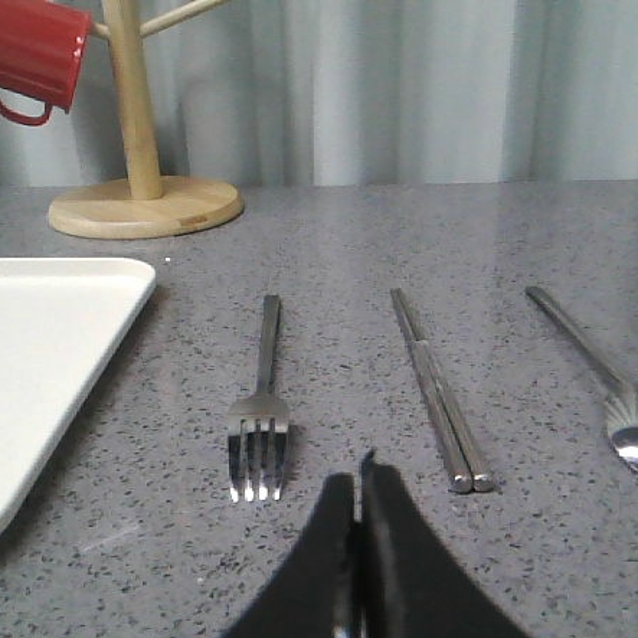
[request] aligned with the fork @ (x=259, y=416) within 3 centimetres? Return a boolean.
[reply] False
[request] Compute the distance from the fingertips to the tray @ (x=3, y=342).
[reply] Around 30.8 centimetres.
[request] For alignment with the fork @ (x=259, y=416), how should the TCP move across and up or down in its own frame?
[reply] Left 3.9 centimetres / down 5.7 centimetres.
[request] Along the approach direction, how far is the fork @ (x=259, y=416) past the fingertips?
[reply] Around 14.6 centimetres.
